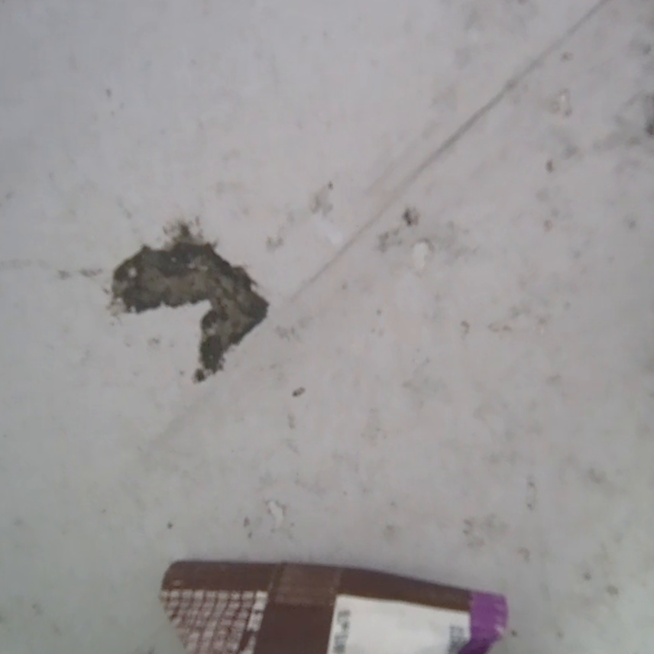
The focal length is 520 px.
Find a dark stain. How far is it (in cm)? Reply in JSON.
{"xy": [190, 295], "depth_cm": 10.2}
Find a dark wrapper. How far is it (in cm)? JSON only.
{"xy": [298, 618], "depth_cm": 8.7}
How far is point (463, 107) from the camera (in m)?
0.092
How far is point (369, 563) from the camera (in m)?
0.100
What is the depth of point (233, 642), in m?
0.086
